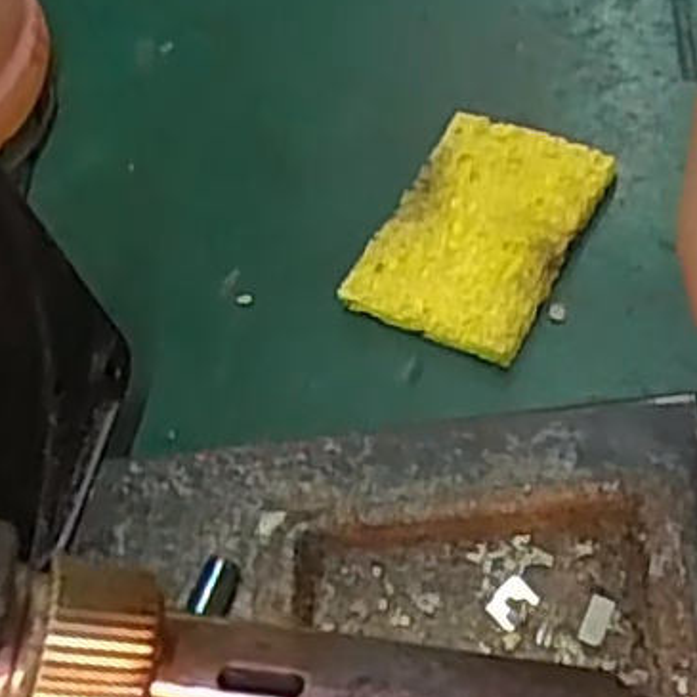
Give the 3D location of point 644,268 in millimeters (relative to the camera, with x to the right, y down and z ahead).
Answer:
(63, -17, 240)

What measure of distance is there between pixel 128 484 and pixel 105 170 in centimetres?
9.4

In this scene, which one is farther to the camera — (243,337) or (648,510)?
(243,337)

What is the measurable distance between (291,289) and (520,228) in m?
0.05

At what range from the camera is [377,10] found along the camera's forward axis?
29.5 cm

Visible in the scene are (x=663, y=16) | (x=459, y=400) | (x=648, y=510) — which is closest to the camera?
(x=648, y=510)

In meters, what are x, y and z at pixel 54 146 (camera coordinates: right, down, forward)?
(-0.073, -0.052, 0.297)

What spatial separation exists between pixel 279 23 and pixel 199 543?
14.7 centimetres

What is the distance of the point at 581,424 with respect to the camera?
0.21m

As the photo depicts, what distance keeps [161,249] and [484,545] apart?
0.355ft

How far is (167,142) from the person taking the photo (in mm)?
289

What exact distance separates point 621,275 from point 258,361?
0.263 ft

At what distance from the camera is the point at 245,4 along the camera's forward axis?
0.31m

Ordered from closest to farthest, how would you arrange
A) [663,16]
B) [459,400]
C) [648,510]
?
[648,510] → [459,400] → [663,16]

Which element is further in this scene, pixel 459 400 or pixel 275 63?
pixel 275 63

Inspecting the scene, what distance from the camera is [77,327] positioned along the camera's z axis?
0.22 metres

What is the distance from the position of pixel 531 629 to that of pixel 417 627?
0.067 ft

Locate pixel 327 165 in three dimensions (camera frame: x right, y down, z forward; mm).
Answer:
(-5, -44, 273)

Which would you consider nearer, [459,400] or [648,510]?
[648,510]

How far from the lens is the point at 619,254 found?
24.3 centimetres

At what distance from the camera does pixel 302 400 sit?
245 mm

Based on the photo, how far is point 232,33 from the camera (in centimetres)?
30.3

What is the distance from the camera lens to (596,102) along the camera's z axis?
0.871 feet
